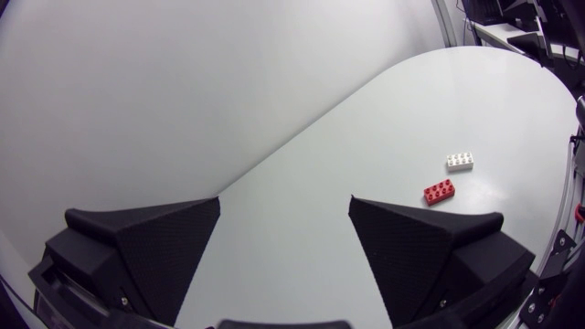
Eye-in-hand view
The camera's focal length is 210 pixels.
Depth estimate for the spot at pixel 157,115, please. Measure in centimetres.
63.2 cm
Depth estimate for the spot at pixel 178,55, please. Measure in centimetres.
58.5 cm
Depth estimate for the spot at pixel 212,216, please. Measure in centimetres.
10.1 cm
